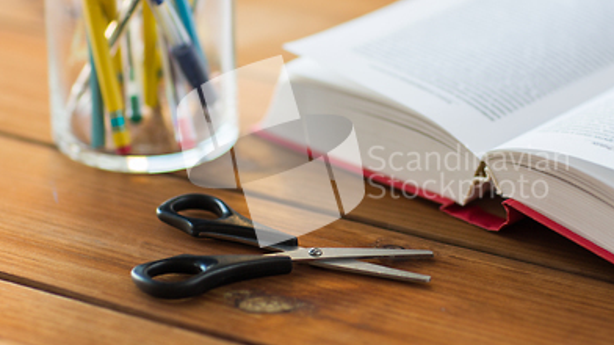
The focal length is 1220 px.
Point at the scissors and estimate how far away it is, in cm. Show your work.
Position in the image: (251, 264)
Edges: (135, 267), (433, 254)
Apparent size = √((433 - 135)² + (267 - 254)²) = 298 px
Real size ≈ 11.9 cm
Depth = focal length · real size / apparent size = 1220 · 11.9 / 298 = 48.7 cm
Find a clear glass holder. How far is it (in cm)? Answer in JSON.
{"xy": [141, 47], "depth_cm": 54.9}
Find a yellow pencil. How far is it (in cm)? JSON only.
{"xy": [102, 52], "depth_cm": 52.6}
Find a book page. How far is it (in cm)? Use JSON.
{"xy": [509, 41], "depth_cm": 60.1}
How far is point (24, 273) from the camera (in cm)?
48.7
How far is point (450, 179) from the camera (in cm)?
53.5
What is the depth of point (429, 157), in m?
0.54
